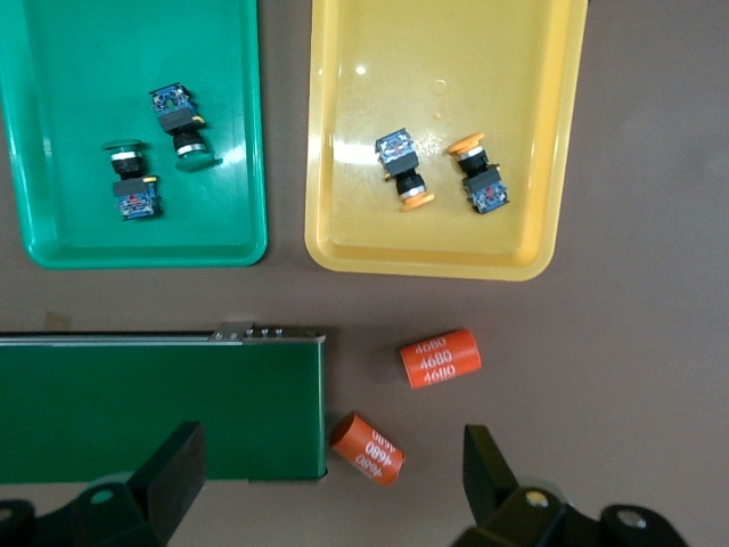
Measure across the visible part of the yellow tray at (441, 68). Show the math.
True span ≈ 26.3 cm
Edges: (309, 131), (568, 141)
Apparent span = √((568 - 309)² + (141 - 131)²) = 259 px
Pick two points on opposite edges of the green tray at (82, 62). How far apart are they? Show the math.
True span ≈ 25.2 cm
Edges: (7, 134), (261, 131)
Apparent span = √((261 - 7)² + (134 - 131)²) = 254 px
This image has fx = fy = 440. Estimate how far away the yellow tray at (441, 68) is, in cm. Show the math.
Distance from the camera = focal length · true span / apparent span = 440 · 26.3 / 259 = 44.7 cm
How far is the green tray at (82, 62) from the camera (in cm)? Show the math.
Distance from the camera = focal length · true span / apparent span = 440 · 25.2 / 254 = 43.7 cm
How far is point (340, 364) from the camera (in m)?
0.52
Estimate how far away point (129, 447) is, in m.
0.45
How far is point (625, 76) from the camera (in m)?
0.46
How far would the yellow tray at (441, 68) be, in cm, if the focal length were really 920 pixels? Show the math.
Distance from the camera = focal length · true span / apparent span = 920 · 26.3 / 259 = 93.4 cm
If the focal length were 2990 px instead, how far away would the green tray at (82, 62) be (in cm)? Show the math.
Distance from the camera = focal length · true span / apparent span = 2990 · 25.2 / 254 = 296.6 cm
